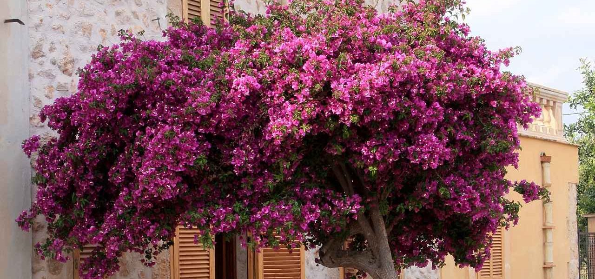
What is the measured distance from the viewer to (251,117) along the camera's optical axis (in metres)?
7.39

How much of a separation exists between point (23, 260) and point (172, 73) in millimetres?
2564

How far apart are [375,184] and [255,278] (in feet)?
11.7

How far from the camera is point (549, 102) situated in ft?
52.6

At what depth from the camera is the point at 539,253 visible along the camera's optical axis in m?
15.7

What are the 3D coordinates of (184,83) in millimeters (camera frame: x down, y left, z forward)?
(-512, 1027, 7566)

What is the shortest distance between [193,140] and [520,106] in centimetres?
307

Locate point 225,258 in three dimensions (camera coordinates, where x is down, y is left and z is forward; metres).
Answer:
(1.69, 1.02, 11.79)

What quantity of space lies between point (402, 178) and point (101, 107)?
2825 millimetres

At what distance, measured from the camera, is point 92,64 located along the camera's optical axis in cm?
798

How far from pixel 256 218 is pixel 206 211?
46 cm

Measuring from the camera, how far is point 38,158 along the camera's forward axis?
8.05 meters

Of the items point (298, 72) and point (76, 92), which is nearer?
point (298, 72)

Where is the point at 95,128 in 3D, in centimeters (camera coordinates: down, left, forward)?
(-10, 184, 762)

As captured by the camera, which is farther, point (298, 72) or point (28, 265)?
point (28, 265)

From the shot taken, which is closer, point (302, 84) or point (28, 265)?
point (302, 84)

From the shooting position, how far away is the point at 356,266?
8.53 metres

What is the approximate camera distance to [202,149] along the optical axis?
24.0ft

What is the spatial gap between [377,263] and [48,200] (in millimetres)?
3261

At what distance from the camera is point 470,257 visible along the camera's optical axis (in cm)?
869

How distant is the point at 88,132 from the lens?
7.63 metres
